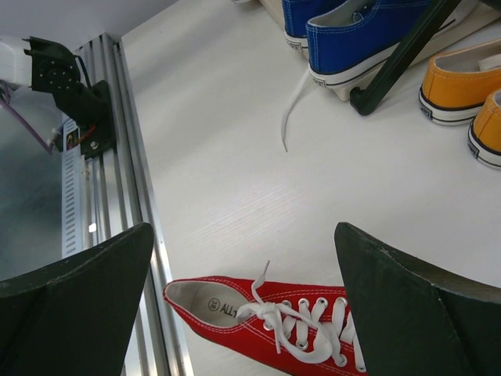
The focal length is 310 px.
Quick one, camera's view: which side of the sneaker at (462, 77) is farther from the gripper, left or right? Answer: Right.
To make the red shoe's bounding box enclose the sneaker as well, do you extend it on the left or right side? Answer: Right.
